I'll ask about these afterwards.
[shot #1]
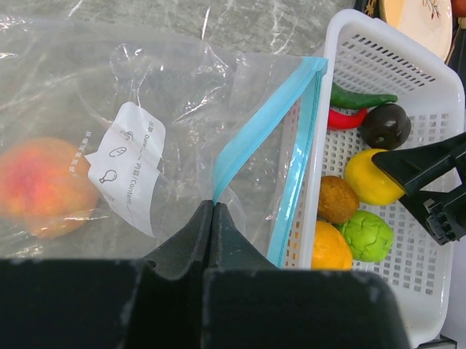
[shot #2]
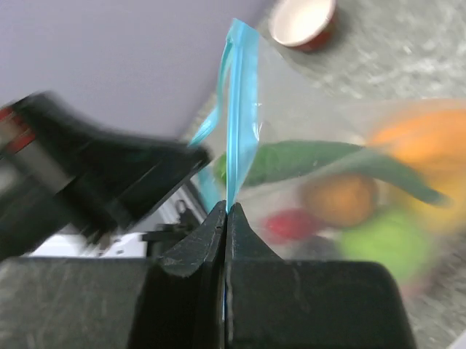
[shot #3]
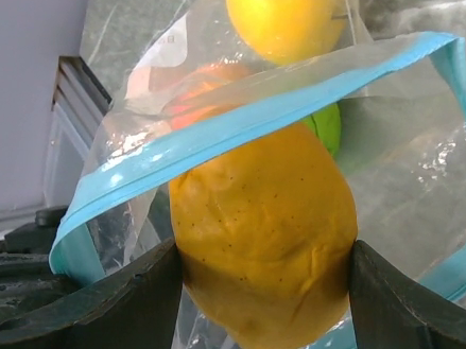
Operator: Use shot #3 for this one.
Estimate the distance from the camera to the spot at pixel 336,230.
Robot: 4.9 in.
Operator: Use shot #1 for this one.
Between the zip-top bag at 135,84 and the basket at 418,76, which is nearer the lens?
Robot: The zip-top bag.
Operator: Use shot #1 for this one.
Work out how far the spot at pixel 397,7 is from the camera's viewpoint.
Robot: 19.6 in.
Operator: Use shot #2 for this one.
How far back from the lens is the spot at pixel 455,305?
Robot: 13.0 in.
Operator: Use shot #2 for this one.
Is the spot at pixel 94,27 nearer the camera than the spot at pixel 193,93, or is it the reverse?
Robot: The spot at pixel 94,27.
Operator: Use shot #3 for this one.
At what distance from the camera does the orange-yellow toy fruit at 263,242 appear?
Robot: 4.8 in.
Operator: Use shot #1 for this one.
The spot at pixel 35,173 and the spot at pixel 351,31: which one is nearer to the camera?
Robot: The spot at pixel 35,173.
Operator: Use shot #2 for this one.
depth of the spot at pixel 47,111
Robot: 6.2 in.
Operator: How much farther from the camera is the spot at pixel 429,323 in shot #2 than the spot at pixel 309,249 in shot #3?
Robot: 8.6 in.
